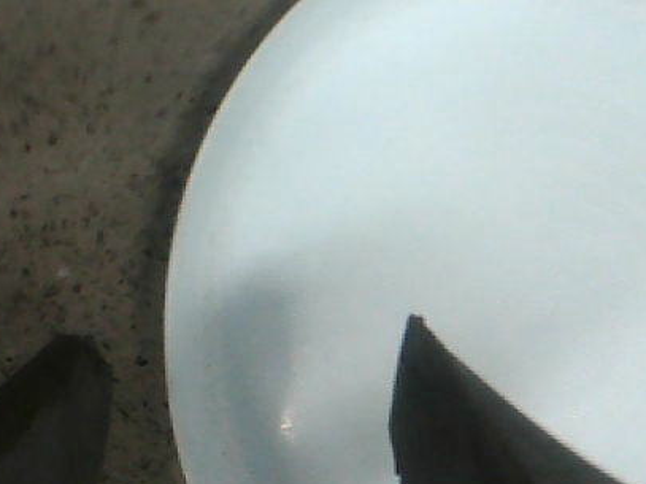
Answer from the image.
(1) Does point [572, 119] sit beyond the 100 mm mark from the camera?
Solution: yes
(2) Does point [418, 48] sit beyond the 300 mm mark from the camera?
Solution: no
(3) Does point [478, 384] sit beyond the 50 mm mark from the camera?
Solution: yes
(4) Does point [284, 54] sit beyond the 220 mm mark from the camera?
Solution: no
